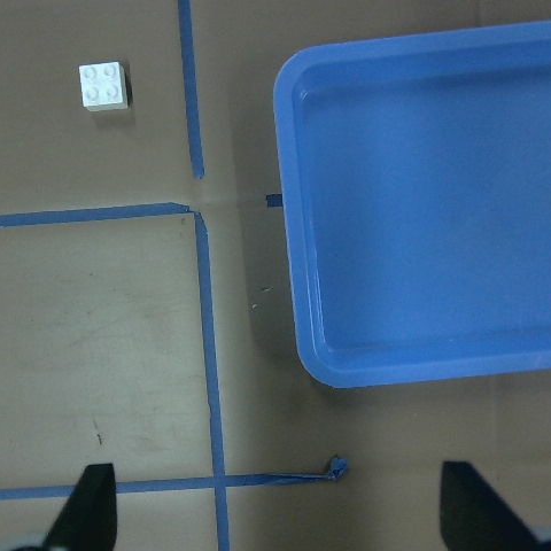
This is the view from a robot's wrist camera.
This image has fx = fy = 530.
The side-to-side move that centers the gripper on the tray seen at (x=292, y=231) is 26 millimetres to the right.
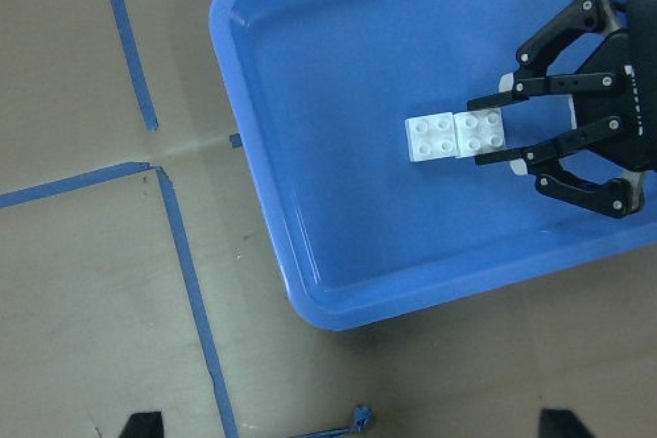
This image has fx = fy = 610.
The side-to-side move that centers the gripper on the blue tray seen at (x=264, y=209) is 45 millimetres to the left.
